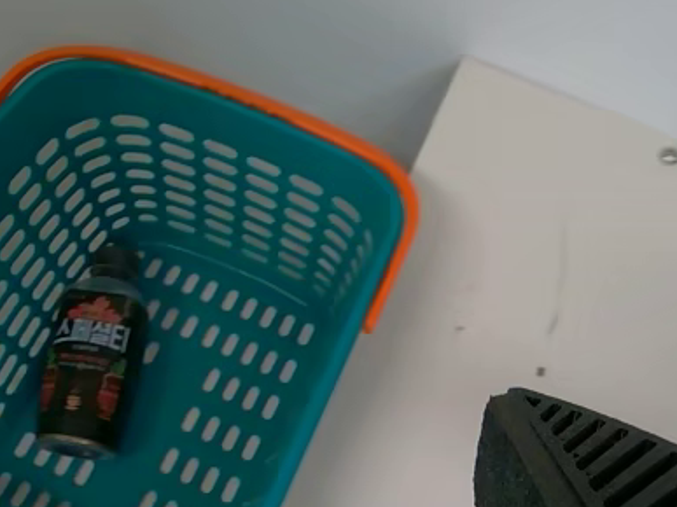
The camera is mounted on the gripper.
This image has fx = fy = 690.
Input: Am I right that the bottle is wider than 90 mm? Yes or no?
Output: No.
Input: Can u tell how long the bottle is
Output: Roughly 169 mm at its longest.
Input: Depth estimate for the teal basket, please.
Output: That's 574 mm.
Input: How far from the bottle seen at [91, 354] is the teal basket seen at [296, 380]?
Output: Estimated: 170 mm.
